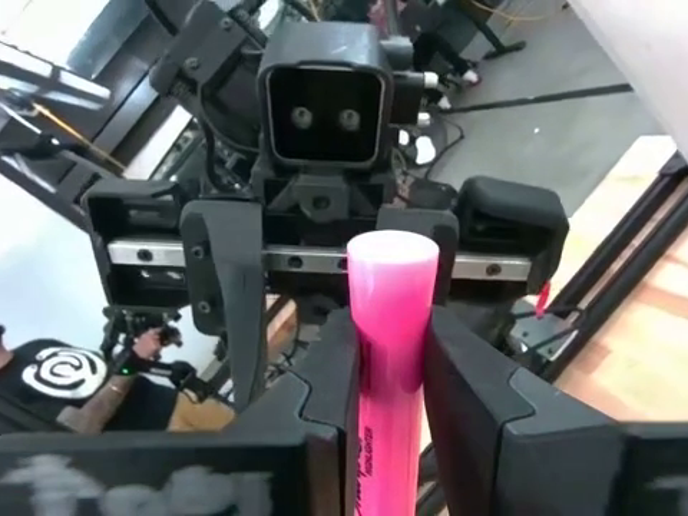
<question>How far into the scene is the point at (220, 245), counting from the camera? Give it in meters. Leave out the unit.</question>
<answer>0.161</answer>
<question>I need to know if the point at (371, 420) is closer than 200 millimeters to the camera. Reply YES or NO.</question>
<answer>YES</answer>
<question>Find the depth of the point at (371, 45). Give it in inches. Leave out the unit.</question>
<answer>6.6</answer>
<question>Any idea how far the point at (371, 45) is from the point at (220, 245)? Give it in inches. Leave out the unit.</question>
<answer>3.5</answer>
